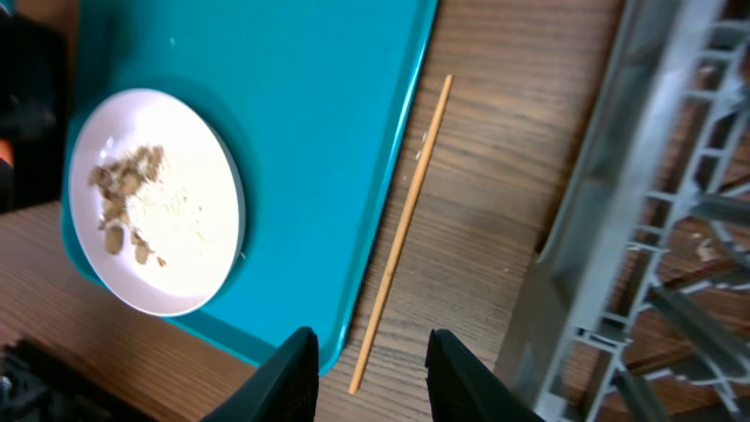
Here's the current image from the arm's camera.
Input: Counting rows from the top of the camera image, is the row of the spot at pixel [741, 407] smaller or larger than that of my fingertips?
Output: Larger.
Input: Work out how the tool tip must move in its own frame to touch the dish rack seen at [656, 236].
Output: Right 150 mm, then down 24 mm, then forward 104 mm.
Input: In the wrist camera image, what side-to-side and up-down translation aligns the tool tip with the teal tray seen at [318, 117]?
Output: Left 40 mm, then up 18 mm.
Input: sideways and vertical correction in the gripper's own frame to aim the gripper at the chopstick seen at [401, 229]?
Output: Right 20 mm, then down 51 mm.
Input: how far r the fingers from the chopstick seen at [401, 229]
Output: 172 mm.
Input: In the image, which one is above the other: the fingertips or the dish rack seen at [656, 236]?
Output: The dish rack seen at [656, 236].
